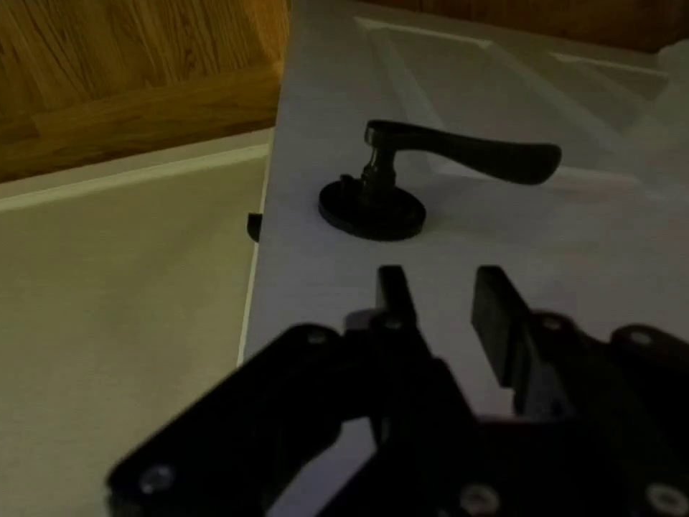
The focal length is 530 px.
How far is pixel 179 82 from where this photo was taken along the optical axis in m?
1.163

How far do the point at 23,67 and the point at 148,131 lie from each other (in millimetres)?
274

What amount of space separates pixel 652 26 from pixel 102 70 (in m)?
1.188

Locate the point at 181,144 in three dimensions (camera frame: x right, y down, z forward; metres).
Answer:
(-0.380, -0.267, 1.237)

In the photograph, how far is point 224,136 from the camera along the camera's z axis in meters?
1.232

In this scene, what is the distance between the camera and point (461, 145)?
1.234 feet

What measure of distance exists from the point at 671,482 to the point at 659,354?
51 mm

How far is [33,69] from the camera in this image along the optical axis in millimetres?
1129

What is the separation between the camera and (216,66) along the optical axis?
3.769 ft

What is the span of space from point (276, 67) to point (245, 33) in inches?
3.60

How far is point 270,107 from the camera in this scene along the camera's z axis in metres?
1.202

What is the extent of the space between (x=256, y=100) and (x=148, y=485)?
3.918 ft

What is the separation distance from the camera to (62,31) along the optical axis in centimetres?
109.1

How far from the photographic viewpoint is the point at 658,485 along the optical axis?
7.0 centimetres

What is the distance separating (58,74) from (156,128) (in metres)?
0.219

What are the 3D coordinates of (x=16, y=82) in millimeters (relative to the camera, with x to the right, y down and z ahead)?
(-706, -378, 1144)

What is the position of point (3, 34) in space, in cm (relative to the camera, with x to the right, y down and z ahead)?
(-69.8, -46.0, 108.9)

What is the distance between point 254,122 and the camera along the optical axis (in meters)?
1.221
